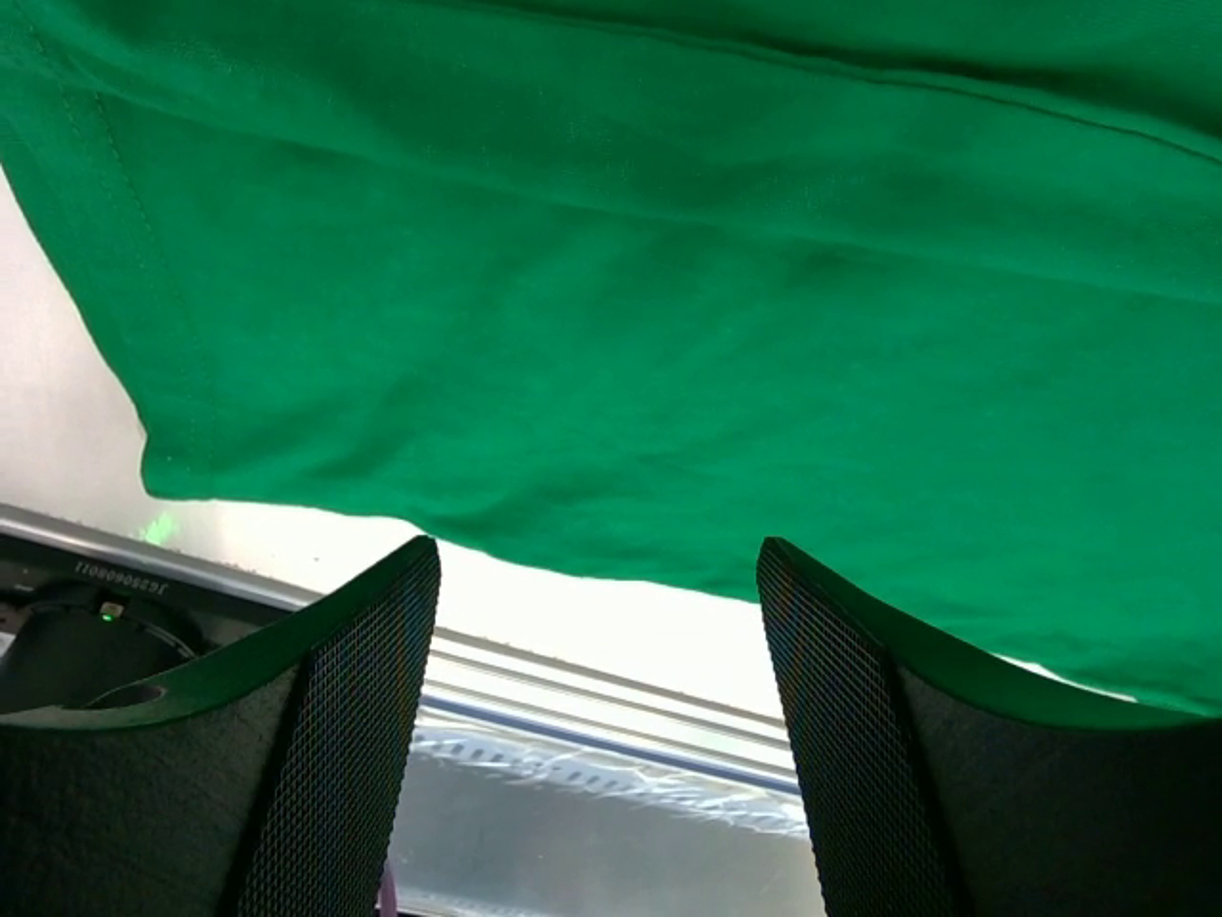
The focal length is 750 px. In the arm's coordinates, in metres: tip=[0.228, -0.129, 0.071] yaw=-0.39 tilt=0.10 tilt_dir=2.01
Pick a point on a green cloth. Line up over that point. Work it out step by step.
Green cloth: at (592, 287)
Spot straight below the gripper: (615, 355)
Error right in the image ≈ -0.005 m
Error up in the image ≈ 0.021 m
Image right, in the arm's axes = (cos(yaw), sin(yaw)) = (cos(-0.39), sin(-0.39)) = (0.925, -0.380)
Image up, in the arm's axes = (-sin(yaw), cos(yaw)) = (0.380, 0.925)
Move = error right · image right + error up · image up = -0.005 · (0.925, -0.380) + 0.021 · (0.380, 0.925) = (0.003, 0.021) m
New position = tip + move = (0.228, -0.129) + (0.003, 0.021) = (0.231, -0.108) m
Distance to move = √(0.003² + 0.021²) = 0.021 m
Lined up already (within 0.02 m)? 0.021 ≥ 0.02, so no
